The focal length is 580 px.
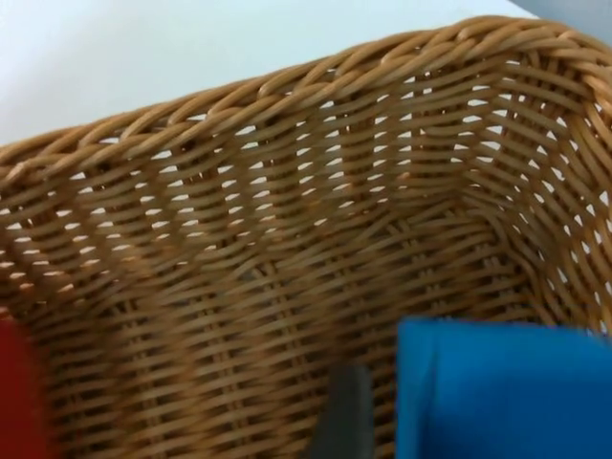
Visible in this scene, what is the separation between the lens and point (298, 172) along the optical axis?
182mm

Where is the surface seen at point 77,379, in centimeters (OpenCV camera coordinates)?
(-7.3, 4.3, 19.0)

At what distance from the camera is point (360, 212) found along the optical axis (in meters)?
0.20

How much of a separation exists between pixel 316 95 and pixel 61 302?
0.354 ft

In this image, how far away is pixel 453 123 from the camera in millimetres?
185

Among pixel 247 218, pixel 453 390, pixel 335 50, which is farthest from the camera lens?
pixel 335 50

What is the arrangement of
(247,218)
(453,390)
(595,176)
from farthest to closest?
1. (247,218)
2. (595,176)
3. (453,390)

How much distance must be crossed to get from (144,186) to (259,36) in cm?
11.6

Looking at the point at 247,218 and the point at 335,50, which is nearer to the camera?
the point at 247,218

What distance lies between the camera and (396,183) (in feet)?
0.65

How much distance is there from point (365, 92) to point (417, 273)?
66 mm

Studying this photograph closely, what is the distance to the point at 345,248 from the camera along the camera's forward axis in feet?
0.67

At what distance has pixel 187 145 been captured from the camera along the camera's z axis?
16.6cm

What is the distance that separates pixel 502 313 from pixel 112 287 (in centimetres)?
13.0

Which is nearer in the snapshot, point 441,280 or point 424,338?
point 424,338

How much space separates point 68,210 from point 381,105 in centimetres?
9.6

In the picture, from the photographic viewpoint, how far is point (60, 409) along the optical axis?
185 millimetres

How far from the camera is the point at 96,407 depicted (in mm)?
186

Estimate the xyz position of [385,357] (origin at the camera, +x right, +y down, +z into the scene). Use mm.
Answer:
(26, 36, 188)

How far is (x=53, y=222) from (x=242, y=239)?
0.191 feet

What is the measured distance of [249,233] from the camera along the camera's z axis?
196mm

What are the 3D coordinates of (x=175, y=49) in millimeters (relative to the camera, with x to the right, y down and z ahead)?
(-56, -86, 255)
